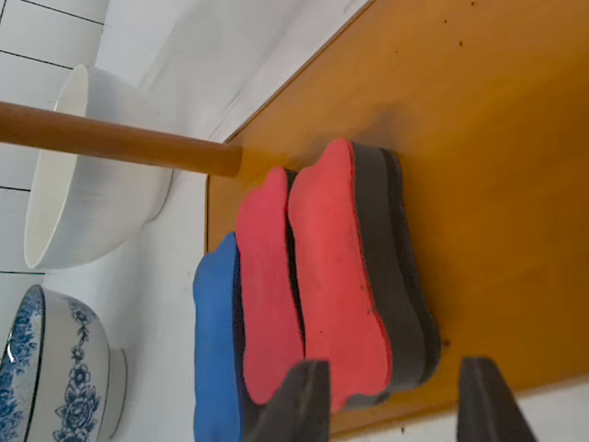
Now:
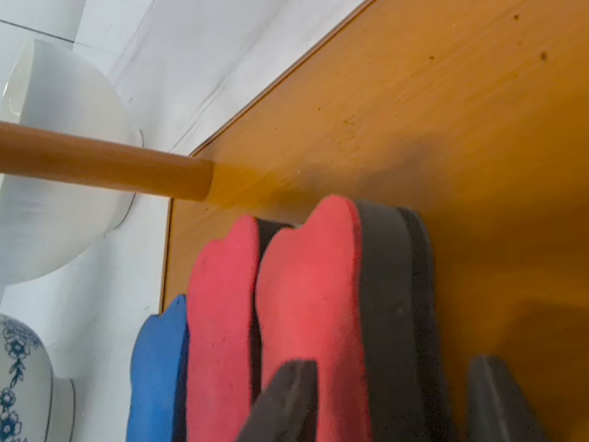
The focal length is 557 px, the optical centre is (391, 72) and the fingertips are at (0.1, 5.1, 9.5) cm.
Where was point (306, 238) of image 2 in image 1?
[320, 170]
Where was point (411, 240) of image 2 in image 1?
[387, 165]
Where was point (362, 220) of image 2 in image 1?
[356, 153]
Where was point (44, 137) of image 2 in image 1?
[122, 129]
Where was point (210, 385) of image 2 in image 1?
[258, 280]
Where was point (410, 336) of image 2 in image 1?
[388, 222]
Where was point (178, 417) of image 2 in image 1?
[236, 309]
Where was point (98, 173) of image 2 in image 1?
[160, 156]
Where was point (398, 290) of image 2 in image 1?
[379, 195]
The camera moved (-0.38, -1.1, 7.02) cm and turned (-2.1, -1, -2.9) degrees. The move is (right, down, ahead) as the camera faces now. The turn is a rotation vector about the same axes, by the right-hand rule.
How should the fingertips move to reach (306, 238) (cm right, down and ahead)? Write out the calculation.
In image 1: (320, 170)
Lens distortion: small
With the camera's turn undone = (320, 170) rotated by (2.1, 1, 2.9) degrees = (326, 145)
Disparity in y = 145 - 238 = -93 px
Pixels from centre = 145 - 72 = 73 px
Depth = (focal length * move down - pixels from centre * move ahead) / disparity = (557 * (-1.1) - 73 * 7.02) / (-93) = (-612.7 - 512.46) / (-93) = -1125.16 / (-93) = 12.1 cm
Right of the camera: about -1.8 cm
Down from the camera: about 3.3 cm
Offset = (right, down, depth) - fingertips = (-1.8, 3.3, 12.1) - (0.1, 5.1, 9.5) = (-1.9, -1.8, 2.6) cm
Between the fingers? no
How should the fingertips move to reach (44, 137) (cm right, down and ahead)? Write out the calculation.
In image 1: (122, 129)
Lens distortion: small
With the camera's turn undone = (122, 129) rotated by (2.1, 1, 2.9) degrees = (133, 95)
Disparity in x = 133 - 44 = 89 px
Pixels from centre = 133 - 391 = -258 px
Depth = (focal length * move right - pixels from centre * move ahead) / disparity = (557 * (-0.38) - (-258) * 7.02) / 89 = (-211.66 - (-1811.16)) / 89 = 1599.5 / 89 = 18.0 cm
Right of the camera = (x - centre x) * depth / focal length = (44 - 391) * 18.0 / 557 = -11.2 cm
Down from the camera = (y - centre y) * depth / focal length = (137 - 72) * 18.0 / 557 = 2.1 cm
Offset = (right, down, depth) - fingertips = (-11.2, 2.1, 18.0) - (0.1, 5.1, 9.5) = (-11.3, -3.0, 8.5) cm
Between the fingers? no
